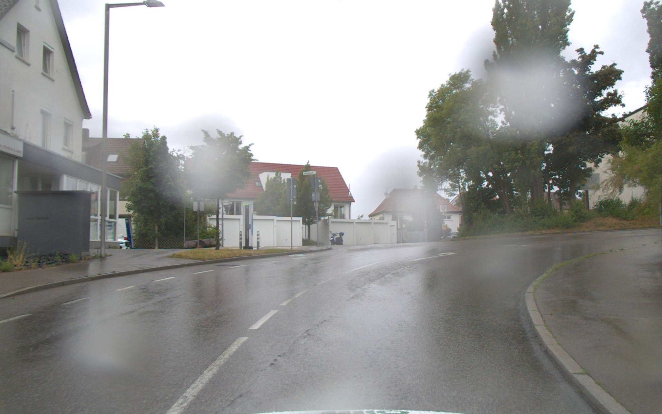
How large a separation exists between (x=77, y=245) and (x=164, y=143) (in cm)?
2247

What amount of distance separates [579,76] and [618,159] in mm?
31737

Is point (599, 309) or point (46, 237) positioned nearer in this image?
point (599, 309)

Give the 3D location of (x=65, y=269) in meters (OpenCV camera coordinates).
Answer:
(-6.65, 1.54, 13.68)

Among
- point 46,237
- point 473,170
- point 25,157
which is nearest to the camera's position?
point 46,237

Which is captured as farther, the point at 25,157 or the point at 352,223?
the point at 352,223

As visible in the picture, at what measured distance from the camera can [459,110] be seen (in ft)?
136

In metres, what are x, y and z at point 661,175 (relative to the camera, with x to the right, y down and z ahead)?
(6.64, -0.56, 11.39)

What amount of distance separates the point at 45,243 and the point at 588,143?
35769 millimetres

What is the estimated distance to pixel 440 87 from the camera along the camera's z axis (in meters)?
45.4

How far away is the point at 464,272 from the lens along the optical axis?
45.7 feet

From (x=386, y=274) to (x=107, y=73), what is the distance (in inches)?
454

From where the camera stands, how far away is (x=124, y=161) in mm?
49536

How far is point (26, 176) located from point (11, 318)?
1521 cm

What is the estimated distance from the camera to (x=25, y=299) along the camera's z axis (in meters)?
9.67

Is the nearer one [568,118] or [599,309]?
[599,309]

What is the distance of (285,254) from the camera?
21.9m

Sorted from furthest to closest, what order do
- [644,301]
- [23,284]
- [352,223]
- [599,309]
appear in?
1. [352,223]
2. [23,284]
3. [644,301]
4. [599,309]

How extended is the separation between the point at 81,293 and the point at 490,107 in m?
43.8

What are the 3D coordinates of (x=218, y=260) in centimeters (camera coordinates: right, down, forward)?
(-396, 181, 1860)

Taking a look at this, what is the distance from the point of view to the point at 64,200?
1777 centimetres

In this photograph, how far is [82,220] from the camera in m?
17.8

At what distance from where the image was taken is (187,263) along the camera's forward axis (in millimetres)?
16937
